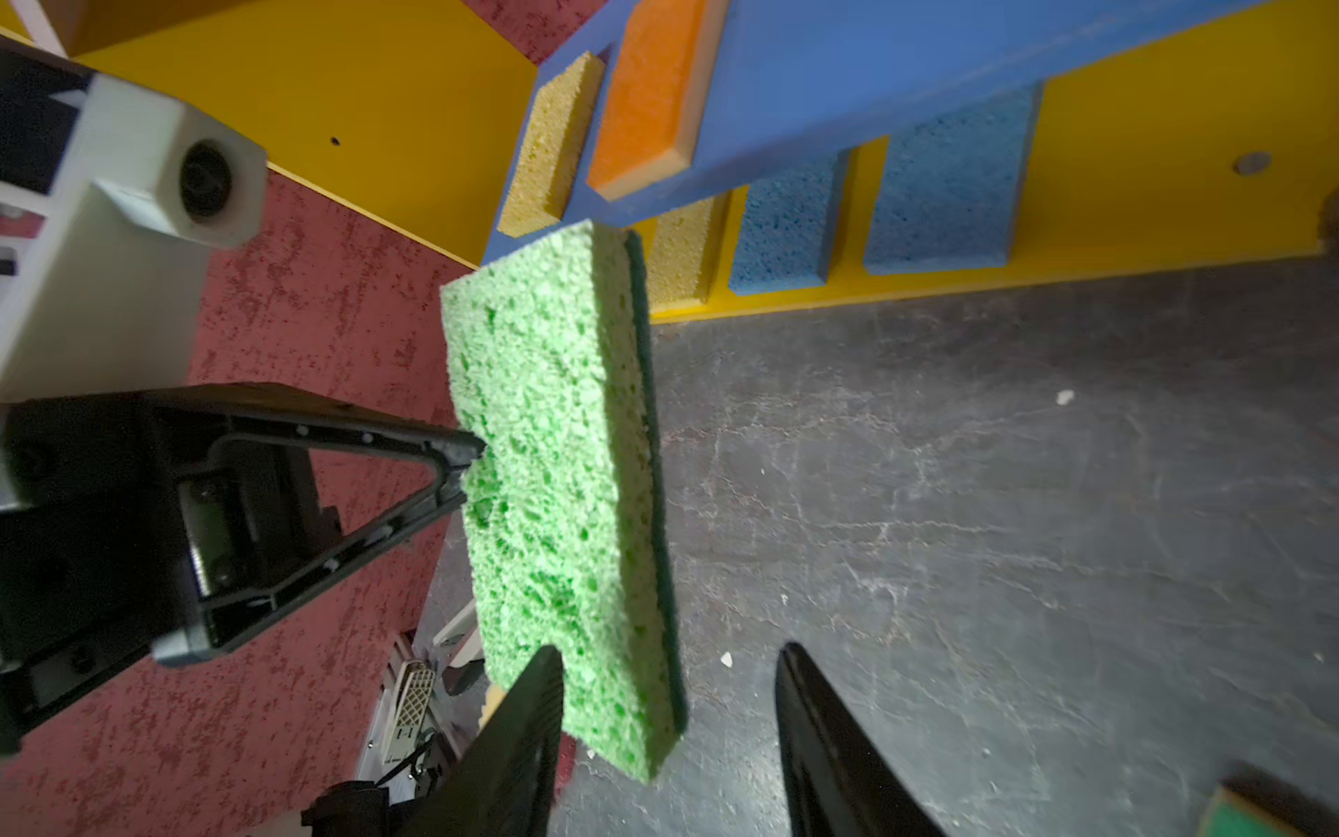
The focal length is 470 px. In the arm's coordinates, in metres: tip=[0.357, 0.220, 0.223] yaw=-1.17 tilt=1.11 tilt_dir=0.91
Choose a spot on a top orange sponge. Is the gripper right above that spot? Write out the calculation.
Top orange sponge: at (671, 36)
Going straight down, the gripper lands at: (963, 662)
Error right in the picture ≈ -0.026 m
Error up in the picture ≈ 0.278 m
Picture right, in the arm's axes = (cos(yaw), sin(yaw)) = (cos(-1.17), sin(-1.17)) = (0.390, -0.921)
Picture up, in the arm's axes = (-sin(yaw), cos(yaw)) = (0.921, 0.390)
Move = error right × picture right + error up × picture up = -0.026 × (0.390, -0.921) + 0.278 × (0.921, 0.390) = (0.246, 0.132) m
Goal = tip + move = (0.357, 0.220) + (0.246, 0.132) = (0.603, 0.352) m
Distance to move = √(0.246² + 0.132²) = 0.279 m
Lined up (within 0.02 m)? 0.279 ≥ 0.02, so no
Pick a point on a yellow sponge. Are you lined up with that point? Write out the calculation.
Yellow sponge: at (565, 100)
Going straight down, the gripper lands at: (963, 662)
Error right in the picture ≈ -0.135 m
Error up in the picture ≈ 0.345 m
Picture right, in the arm's axes = (cos(yaw), sin(yaw)) = (cos(-1.17), sin(-1.17)) = (0.390, -0.921)
Picture up, in the arm's axes = (-sin(yaw), cos(yaw)) = (0.921, 0.390)
Move = error right × picture right + error up × picture up = -0.135 × (0.390, -0.921) + 0.345 × (0.921, 0.390) = (0.265, 0.259) m
Goal = tip + move = (0.357, 0.220) + (0.265, 0.259) = (0.622, 0.479) m
Distance to move = √(0.265² + 0.259²) = 0.371 m
Lined up (within 0.02 m)? 0.371 ≥ 0.02, so no
